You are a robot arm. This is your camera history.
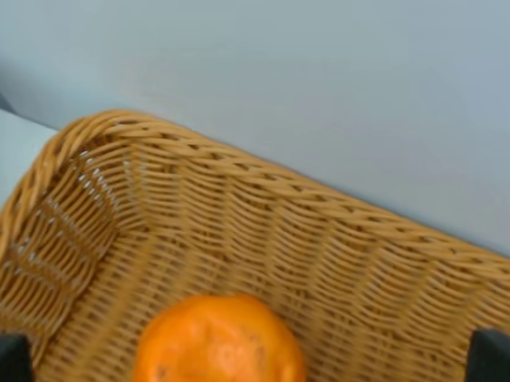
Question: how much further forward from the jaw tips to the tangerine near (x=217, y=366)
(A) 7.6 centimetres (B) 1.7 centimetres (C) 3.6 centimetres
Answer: A

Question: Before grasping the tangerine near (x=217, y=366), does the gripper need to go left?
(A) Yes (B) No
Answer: A

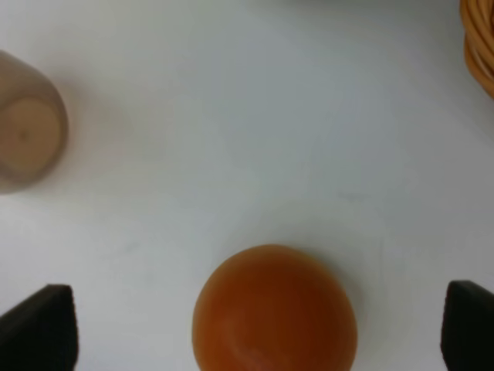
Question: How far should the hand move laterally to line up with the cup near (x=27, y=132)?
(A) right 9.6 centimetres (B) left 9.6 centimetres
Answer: B

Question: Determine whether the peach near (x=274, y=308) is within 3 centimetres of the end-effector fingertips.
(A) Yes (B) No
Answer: B

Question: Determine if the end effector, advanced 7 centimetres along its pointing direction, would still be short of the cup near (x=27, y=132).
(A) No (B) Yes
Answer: B

